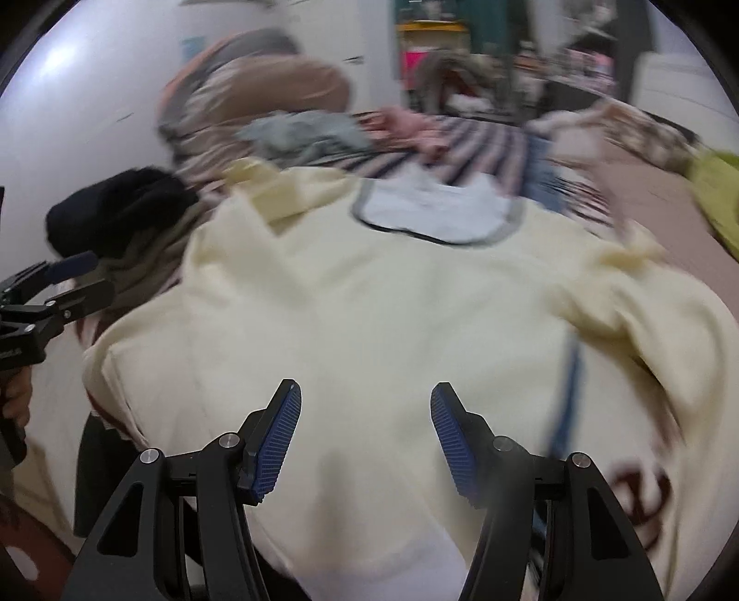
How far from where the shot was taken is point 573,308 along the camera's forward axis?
0.655 feet

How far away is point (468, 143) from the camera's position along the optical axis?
2.129ft

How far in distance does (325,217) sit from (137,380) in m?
0.293

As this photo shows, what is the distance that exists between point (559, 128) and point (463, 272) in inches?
36.93

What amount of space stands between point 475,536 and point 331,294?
0.215 m

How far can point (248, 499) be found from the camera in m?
0.060

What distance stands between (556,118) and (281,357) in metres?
1.146

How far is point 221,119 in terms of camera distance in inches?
21.20

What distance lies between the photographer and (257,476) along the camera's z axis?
6.5cm

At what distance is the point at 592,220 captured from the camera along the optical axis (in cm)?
33.3

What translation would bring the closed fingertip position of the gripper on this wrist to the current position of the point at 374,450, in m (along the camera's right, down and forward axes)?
(0.005, 0.038, 0.015)

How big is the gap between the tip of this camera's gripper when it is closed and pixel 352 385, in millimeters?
48

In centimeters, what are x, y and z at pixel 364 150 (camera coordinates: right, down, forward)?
(0.3, -38.5, 58.9)

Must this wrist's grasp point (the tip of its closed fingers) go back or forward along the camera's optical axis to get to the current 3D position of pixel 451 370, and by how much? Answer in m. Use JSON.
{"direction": "forward", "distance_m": 0.049}

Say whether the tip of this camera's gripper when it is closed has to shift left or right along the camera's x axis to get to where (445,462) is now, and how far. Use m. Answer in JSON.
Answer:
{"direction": "right", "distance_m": 0.043}

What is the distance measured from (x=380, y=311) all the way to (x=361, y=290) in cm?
3.3

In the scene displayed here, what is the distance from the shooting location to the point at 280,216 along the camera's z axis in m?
0.350

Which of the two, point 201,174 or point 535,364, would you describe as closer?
point 535,364

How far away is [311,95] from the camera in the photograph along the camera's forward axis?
583mm

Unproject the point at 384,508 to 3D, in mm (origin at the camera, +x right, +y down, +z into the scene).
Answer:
(11, 99, 123)

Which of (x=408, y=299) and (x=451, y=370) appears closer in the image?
(x=451, y=370)

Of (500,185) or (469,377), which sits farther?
(500,185)

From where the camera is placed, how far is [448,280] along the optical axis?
9.92 inches

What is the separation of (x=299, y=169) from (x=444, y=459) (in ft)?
1.410

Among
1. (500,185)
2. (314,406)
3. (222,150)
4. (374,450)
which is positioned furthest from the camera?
(222,150)

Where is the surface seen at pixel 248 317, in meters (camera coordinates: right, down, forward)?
(-0.102, 0.002, 0.241)

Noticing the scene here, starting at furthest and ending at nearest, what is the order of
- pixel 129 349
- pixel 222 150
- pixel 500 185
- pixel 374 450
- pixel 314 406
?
pixel 222 150, pixel 500 185, pixel 129 349, pixel 314 406, pixel 374 450
